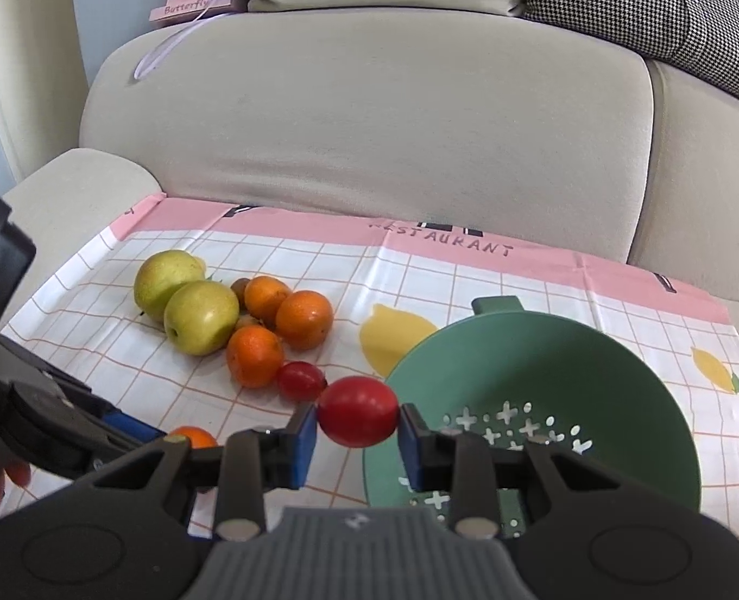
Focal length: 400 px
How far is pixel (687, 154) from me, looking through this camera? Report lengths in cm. 40.6cm
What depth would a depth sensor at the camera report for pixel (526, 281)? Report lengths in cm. 41.5cm
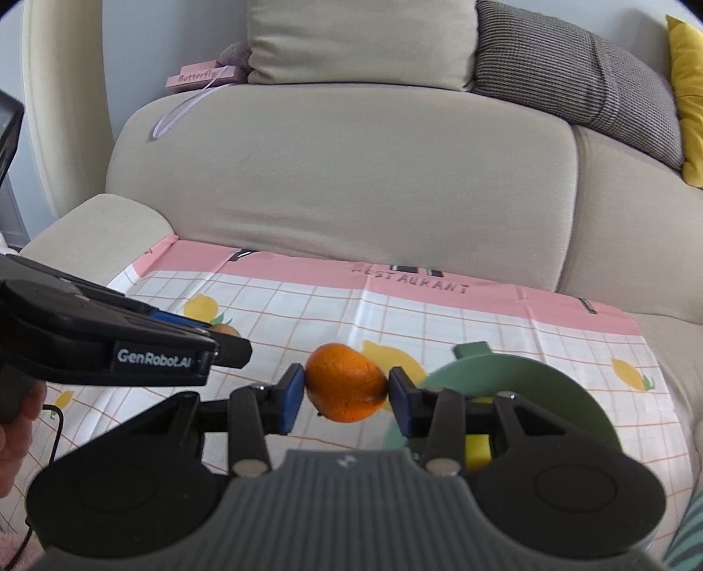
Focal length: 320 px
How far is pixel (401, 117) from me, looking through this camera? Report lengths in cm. 46.9cm
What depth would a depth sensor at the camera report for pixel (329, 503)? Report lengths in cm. 4.7cm
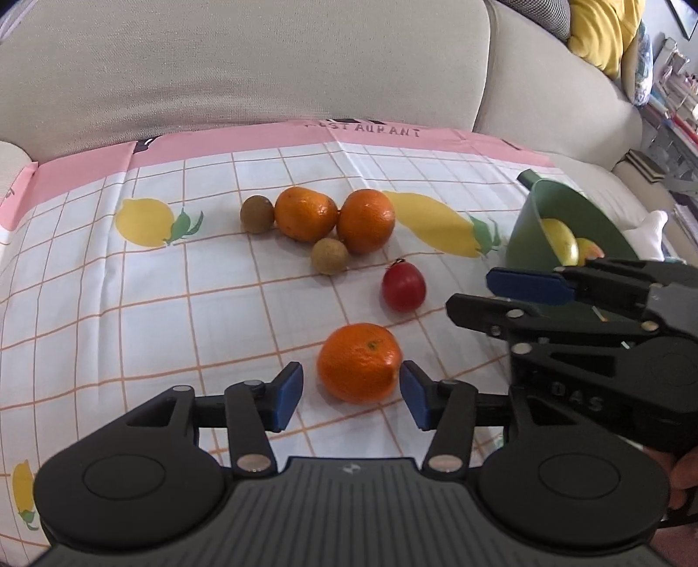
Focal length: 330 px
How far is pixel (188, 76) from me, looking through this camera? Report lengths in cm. 30.8cm
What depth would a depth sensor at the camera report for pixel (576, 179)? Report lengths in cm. 54.0cm
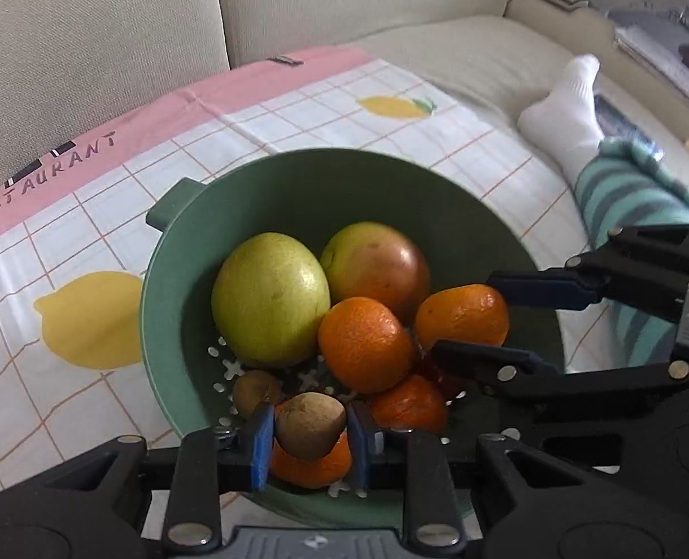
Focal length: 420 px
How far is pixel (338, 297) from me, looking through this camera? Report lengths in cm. 23.0cm
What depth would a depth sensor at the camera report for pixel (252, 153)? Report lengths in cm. 33.7cm
